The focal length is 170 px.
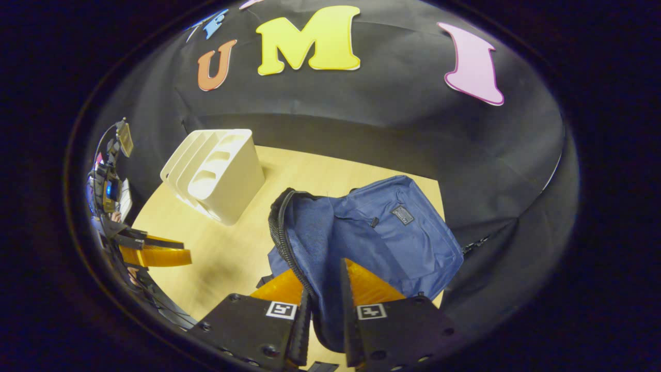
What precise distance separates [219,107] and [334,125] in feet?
1.612

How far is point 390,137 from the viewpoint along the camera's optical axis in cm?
42.6

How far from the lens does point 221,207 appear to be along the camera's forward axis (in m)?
0.324

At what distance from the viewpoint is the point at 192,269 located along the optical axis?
0.313 m

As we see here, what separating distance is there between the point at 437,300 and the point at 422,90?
23.78 inches

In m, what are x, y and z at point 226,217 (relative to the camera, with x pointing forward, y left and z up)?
(0.357, 0.242, -0.043)

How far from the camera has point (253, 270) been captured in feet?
1.075

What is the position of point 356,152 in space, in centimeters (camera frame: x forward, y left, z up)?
(50.2, -8.9, 17.3)

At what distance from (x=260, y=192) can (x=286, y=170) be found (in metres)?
0.118

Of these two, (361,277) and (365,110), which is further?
(365,110)

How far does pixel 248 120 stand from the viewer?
541 mm

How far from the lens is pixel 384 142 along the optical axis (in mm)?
442

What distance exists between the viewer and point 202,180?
318mm

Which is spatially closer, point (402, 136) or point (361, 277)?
point (361, 277)

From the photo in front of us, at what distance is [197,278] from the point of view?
0.984ft

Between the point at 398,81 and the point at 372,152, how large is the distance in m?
0.258

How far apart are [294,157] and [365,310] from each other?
1.814 ft

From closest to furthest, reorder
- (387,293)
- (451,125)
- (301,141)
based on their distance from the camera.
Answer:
(387,293), (451,125), (301,141)

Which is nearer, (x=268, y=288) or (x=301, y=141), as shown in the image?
(x=268, y=288)

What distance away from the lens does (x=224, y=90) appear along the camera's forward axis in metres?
0.427

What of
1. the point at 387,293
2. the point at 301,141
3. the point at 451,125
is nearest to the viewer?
the point at 387,293

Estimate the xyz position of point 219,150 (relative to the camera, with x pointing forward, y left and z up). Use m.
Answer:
(0.344, 0.268, 0.145)

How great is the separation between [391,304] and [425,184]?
19.85 inches
